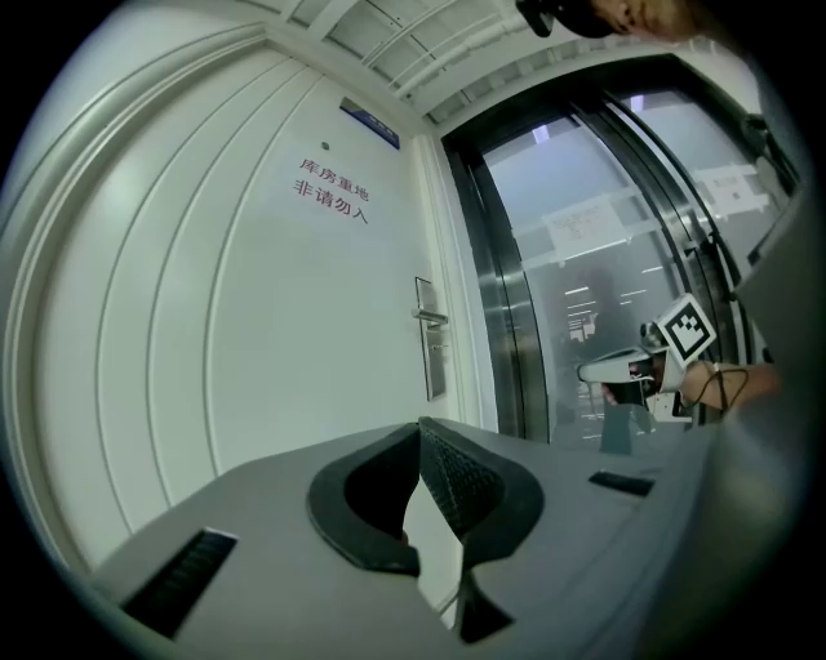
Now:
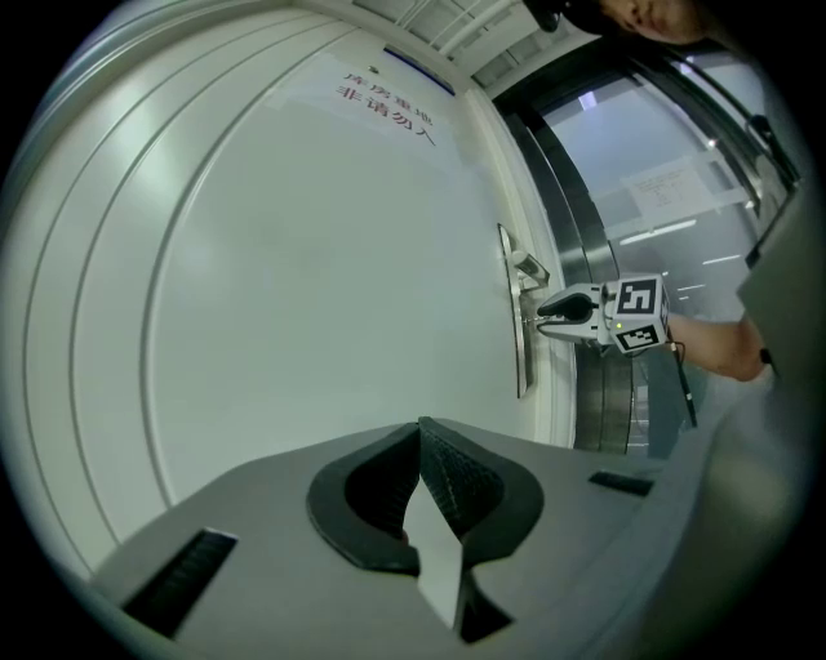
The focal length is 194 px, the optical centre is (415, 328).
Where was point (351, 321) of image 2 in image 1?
[310, 363]
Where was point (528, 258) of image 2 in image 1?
[421, 312]
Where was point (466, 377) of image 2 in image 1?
[381, 388]
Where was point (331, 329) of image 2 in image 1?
[300, 368]
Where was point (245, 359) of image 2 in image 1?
[261, 385]
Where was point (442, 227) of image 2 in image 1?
[365, 294]
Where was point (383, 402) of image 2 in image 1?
[329, 403]
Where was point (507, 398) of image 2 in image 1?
[420, 401]
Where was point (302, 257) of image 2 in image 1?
[283, 332]
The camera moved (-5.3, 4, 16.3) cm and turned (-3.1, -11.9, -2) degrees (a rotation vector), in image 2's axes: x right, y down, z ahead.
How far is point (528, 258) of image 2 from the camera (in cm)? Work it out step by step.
In image 1: (421, 312)
Lens distortion: too large to triangulate
Estimated depth ≈ 23.0 cm
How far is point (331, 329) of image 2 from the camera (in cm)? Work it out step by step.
In image 1: (300, 368)
Lens distortion: too large to triangulate
Estimated depth ≈ 14.1 cm
